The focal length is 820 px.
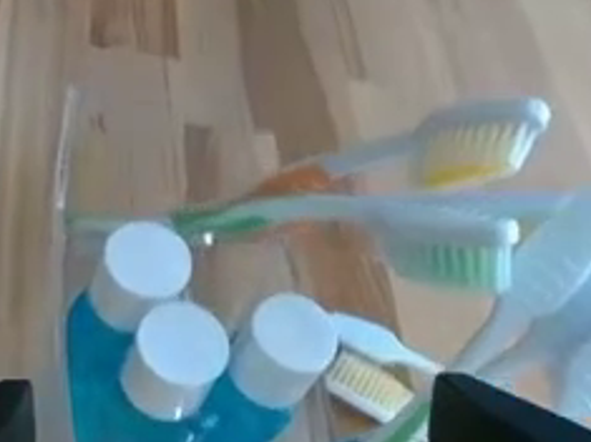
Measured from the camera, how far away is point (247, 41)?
1.372 feet

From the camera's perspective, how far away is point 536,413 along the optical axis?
3.77 inches

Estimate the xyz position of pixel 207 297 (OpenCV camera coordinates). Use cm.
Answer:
(-3.5, 3.0, 31.5)

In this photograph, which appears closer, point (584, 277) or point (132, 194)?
point (584, 277)

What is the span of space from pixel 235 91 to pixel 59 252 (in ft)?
0.431

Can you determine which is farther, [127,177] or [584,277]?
[127,177]

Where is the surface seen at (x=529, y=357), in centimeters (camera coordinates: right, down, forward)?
(4.5, 2.7, 16.7)

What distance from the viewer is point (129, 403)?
0.636ft

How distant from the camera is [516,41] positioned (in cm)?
50.2

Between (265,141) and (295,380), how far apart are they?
0.646 feet

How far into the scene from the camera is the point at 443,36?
1.578ft

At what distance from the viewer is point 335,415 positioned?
30.3 cm

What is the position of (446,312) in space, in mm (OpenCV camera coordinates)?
(61, 39, 354)

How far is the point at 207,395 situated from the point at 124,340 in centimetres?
2.5

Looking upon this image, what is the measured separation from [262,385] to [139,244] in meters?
0.046

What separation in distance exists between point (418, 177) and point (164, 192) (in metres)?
0.177

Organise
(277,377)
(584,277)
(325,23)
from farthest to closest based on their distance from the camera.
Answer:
(325,23) → (277,377) → (584,277)

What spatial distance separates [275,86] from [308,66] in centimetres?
2.7

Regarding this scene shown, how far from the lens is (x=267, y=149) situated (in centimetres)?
37.7

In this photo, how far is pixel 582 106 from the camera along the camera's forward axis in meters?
0.486

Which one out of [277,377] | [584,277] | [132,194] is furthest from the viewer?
[132,194]

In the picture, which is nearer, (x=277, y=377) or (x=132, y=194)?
(x=277, y=377)

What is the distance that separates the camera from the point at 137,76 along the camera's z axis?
37.5 centimetres
